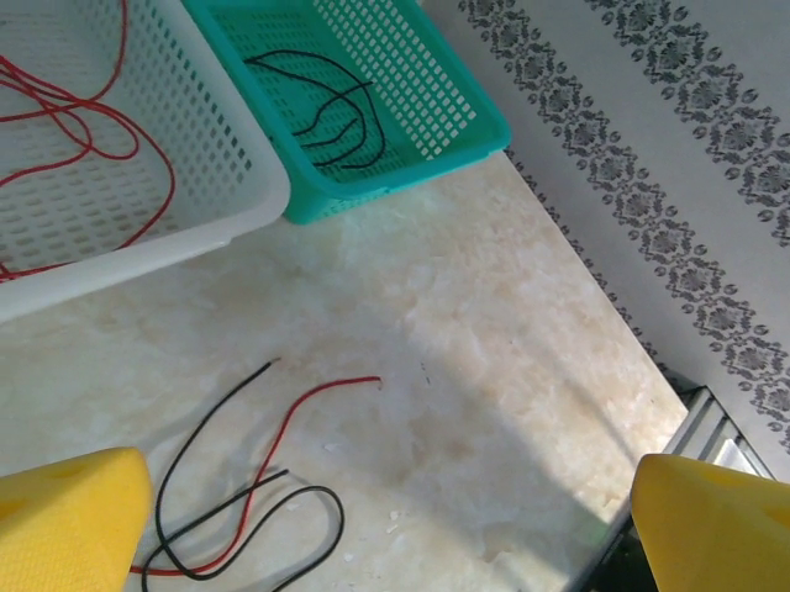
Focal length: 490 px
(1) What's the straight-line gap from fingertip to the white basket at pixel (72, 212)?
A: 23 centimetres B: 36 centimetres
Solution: B
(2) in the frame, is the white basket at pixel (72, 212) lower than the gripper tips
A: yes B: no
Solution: B
